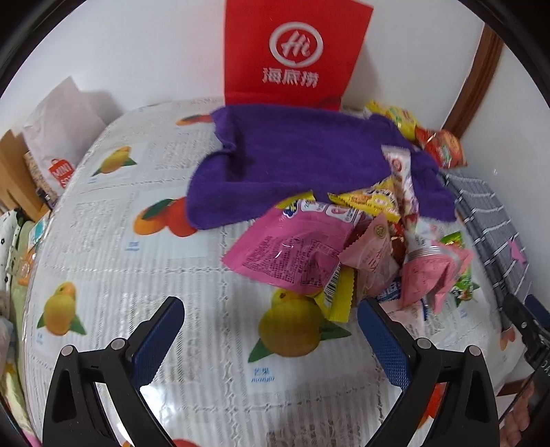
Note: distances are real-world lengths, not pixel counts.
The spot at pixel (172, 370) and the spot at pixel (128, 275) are 3.9 inches apart.
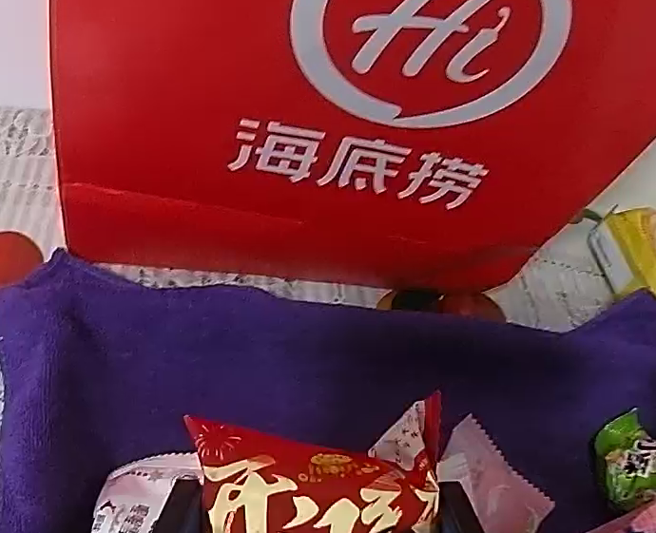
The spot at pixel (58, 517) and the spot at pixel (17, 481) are 0.7 inches apart.
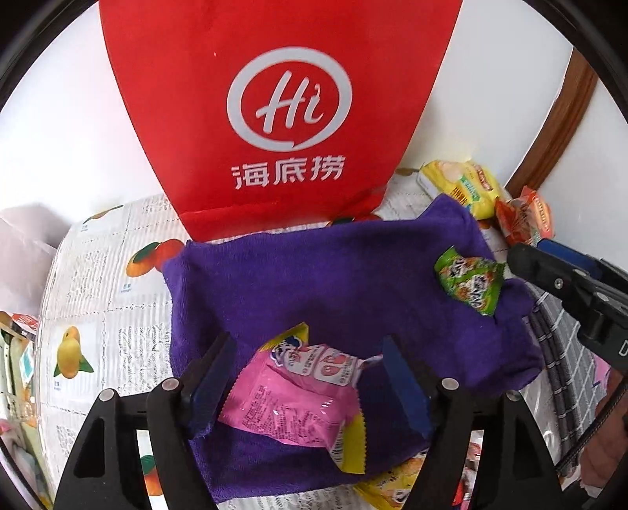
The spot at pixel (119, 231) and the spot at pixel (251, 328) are 9.6 inches apart.
